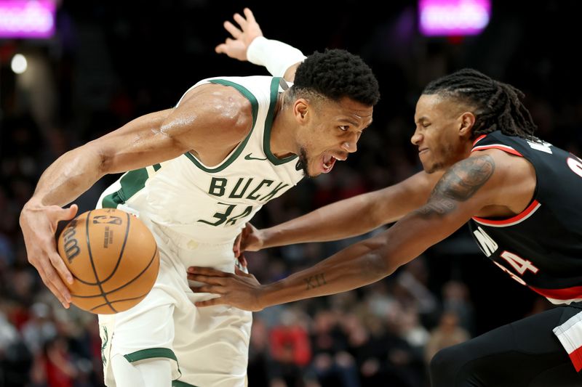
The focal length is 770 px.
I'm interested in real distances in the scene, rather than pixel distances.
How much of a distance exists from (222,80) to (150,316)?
3.92ft

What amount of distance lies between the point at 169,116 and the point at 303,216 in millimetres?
1373

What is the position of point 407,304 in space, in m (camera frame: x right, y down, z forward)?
(1.59, 1.53, 10.64)

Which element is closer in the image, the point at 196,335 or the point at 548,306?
the point at 196,335

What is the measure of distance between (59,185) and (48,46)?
12.6m

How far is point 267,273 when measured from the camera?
10.5 metres

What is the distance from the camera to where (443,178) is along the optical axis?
3.47m

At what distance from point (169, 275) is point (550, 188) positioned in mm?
1861

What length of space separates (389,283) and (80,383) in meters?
4.64

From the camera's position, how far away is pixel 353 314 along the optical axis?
1039cm

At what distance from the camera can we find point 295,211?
11695 millimetres

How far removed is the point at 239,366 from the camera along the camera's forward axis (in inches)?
164

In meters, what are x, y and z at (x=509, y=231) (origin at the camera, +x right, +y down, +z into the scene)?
(0.98, 0.17, 3.48)

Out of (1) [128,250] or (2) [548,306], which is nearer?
(1) [128,250]

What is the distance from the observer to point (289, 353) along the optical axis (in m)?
9.36

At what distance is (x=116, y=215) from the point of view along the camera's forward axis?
133 inches

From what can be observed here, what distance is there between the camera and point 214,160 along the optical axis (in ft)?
12.0

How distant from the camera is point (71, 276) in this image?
304cm

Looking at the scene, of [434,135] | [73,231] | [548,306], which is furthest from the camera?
[548,306]

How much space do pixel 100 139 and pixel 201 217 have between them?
2.50ft

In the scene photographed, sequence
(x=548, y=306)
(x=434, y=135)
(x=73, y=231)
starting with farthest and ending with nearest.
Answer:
(x=548, y=306) > (x=434, y=135) > (x=73, y=231)

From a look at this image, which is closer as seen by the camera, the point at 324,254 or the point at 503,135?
the point at 503,135

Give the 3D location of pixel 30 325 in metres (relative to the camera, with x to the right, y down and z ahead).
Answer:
(-3.03, 1.54, 9.02)
